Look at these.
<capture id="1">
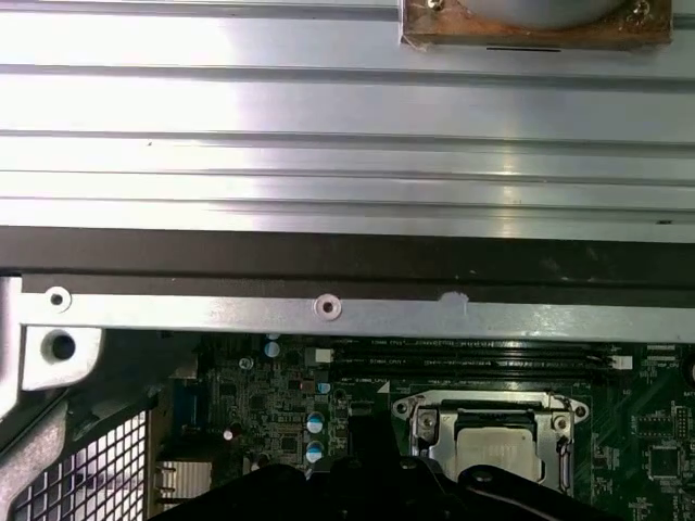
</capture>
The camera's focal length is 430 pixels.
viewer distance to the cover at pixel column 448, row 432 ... 8.5 inches
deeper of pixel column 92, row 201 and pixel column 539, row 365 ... Pixel column 92, row 201
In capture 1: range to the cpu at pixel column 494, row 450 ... 8.5 inches
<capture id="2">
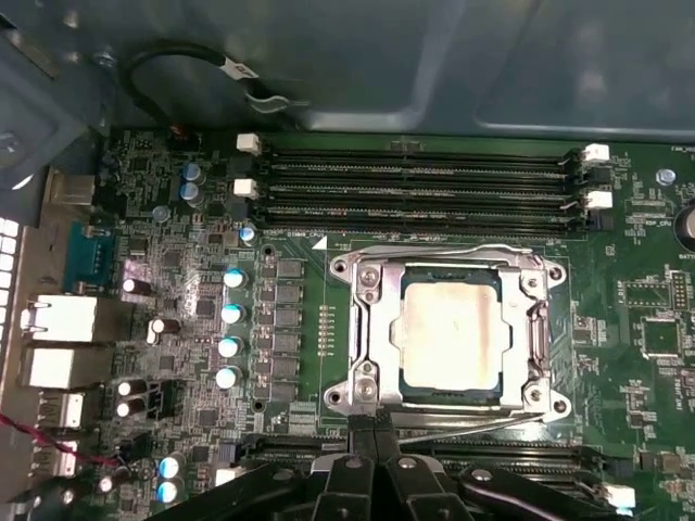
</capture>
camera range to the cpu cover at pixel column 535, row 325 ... 7.0 inches
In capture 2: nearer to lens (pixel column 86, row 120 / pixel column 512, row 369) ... Pixel column 86, row 120
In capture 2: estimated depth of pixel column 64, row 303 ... 6.2 inches
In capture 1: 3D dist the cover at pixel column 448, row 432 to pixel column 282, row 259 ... 6.9 inches
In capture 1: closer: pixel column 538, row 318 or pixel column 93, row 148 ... Pixel column 538, row 318
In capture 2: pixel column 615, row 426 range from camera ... 7.0 inches
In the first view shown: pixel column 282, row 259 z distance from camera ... 3.1 inches
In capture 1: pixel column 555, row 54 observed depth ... 10.1 inches
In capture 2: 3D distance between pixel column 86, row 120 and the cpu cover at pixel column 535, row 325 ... 7.4 inches
